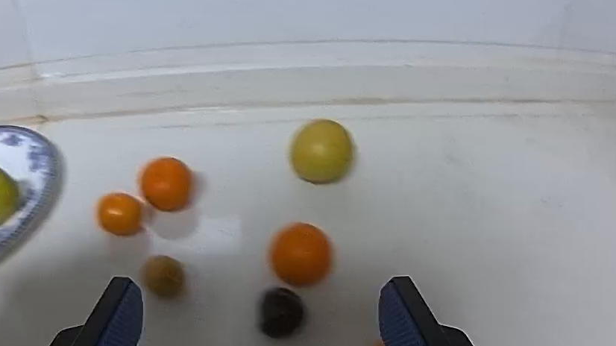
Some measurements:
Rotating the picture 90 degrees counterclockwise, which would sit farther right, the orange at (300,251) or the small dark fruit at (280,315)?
The small dark fruit.
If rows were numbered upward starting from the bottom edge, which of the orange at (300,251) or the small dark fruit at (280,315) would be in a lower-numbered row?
The small dark fruit.
